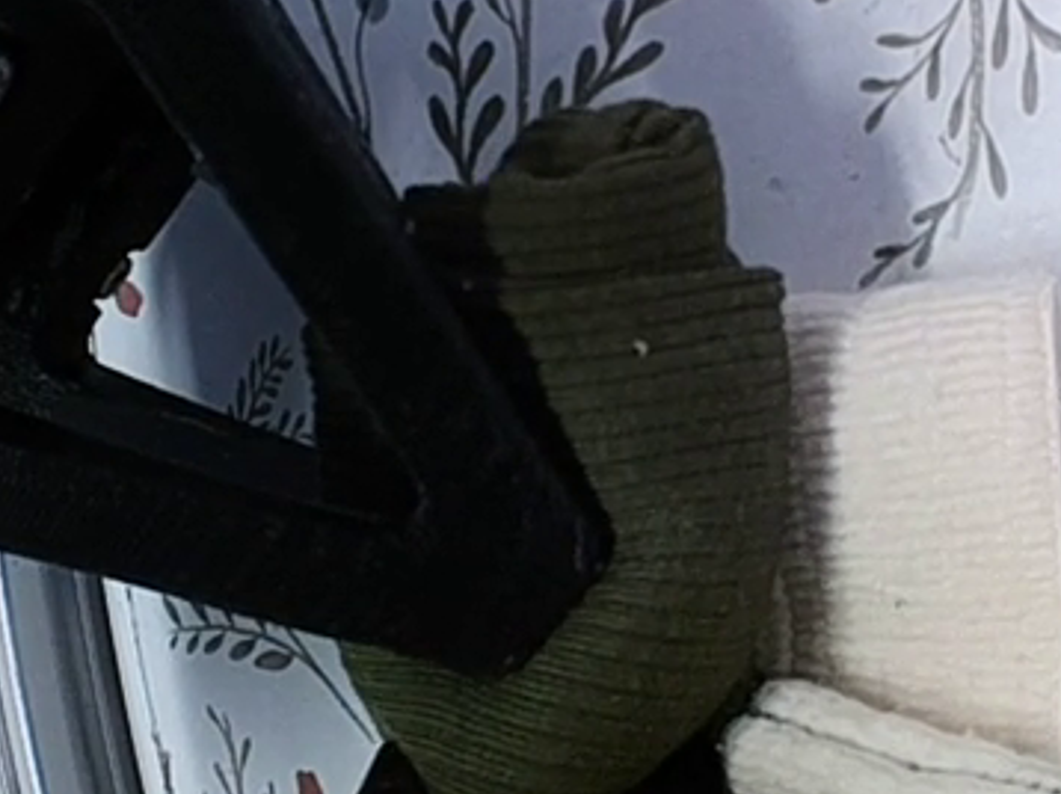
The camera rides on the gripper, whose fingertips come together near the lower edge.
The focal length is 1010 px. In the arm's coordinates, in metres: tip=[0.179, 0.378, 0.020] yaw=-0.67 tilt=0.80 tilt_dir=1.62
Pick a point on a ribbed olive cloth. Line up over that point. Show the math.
Ribbed olive cloth: at (585, 256)
Spot straight below the gripper: (507, 777)
Error right in the image ≈ 0.017 m
Error up in the image ≈ 0.051 m
Image right, in the arm's axes = (cos(yaw), sin(yaw)) = (cos(-0.67), sin(-0.67)) = (0.784, -0.621)
Image up, in the arm's axes = (-sin(yaw), cos(yaw)) = (0.621, 0.784)
Move = error right × image right + error up × image up = 0.017 × (0.784, -0.621) + 0.051 × (0.621, 0.784) = (0.045, 0.029) m
Goal = tip + move = (0.179, 0.378) + (0.045, 0.029) = (0.224, 0.407) m
Distance to move = √(0.045² + 0.029²) = 0.054 m
Lined up already (within 0.02 m)? 0.054 ≥ 0.02, so no
